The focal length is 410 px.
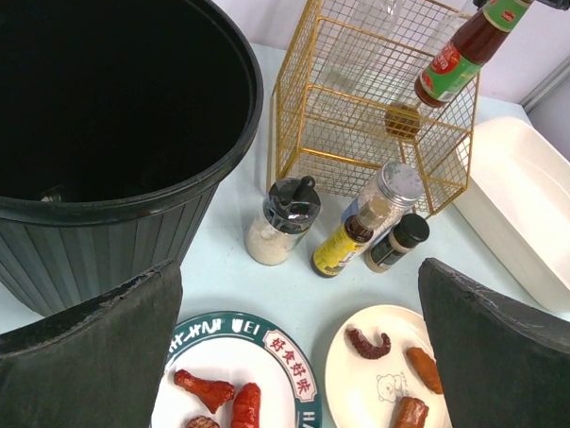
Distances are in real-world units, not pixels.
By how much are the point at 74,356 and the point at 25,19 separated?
1.125 feet

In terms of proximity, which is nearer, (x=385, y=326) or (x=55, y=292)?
(x=55, y=292)

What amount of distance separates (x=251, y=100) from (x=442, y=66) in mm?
317

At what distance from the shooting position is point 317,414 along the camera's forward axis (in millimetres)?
432

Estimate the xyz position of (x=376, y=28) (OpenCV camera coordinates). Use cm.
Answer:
(11.8, -23.8, 51.7)

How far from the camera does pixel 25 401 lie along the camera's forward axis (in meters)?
0.067

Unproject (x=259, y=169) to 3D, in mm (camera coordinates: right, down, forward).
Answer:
(-36, -65, 604)

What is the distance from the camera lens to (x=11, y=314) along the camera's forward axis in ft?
1.338

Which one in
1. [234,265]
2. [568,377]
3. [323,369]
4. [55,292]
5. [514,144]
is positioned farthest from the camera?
[514,144]

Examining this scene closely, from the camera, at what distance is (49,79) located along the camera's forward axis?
1.215 ft

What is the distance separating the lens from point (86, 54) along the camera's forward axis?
364 millimetres

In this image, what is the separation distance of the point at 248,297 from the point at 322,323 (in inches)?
3.89

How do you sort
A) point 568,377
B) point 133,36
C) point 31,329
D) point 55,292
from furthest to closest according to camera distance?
point 133,36 → point 55,292 → point 31,329 → point 568,377

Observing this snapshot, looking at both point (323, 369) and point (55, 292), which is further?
point (323, 369)

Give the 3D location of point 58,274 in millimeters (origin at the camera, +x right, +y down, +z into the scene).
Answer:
(-158, 42, 289)

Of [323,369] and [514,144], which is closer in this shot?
[323,369]

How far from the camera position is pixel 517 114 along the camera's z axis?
957mm

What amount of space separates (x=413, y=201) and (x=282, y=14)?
44.9cm

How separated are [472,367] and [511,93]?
1.054 metres

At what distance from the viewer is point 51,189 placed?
461 mm

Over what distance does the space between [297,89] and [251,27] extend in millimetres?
225

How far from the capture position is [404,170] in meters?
0.481

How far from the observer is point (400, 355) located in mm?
514
